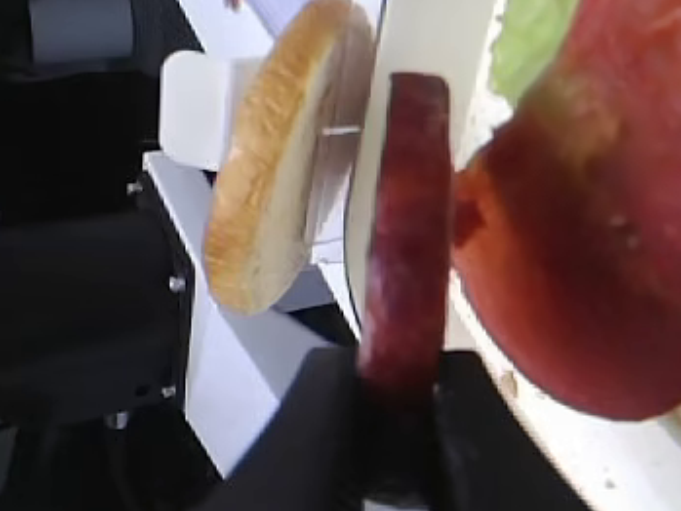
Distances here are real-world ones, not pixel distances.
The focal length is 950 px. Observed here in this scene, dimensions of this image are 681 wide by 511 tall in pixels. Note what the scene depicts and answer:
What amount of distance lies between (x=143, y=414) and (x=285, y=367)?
0.119 metres

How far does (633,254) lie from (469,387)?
0.042m

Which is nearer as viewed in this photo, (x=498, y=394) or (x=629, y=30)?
(x=498, y=394)

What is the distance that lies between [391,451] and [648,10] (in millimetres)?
67

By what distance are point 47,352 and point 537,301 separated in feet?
1.047

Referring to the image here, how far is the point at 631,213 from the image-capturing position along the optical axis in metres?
0.132

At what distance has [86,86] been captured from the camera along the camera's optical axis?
1.756m

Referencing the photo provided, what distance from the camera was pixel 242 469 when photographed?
3.57 inches

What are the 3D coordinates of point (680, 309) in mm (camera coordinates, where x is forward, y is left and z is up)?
(130, -47, -7)

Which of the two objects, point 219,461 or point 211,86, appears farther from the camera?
point 219,461

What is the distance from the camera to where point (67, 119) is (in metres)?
1.668

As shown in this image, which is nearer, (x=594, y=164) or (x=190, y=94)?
(x=594, y=164)

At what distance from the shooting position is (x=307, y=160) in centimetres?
23.4

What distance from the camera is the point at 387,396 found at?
4.18 inches

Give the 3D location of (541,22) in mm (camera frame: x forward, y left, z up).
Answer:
(165, -36, 41)

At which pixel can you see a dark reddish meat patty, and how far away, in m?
[408, 211], 0.104 m

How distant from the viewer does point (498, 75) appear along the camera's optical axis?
0.176 m

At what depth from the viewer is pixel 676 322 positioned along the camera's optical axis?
13.2 centimetres
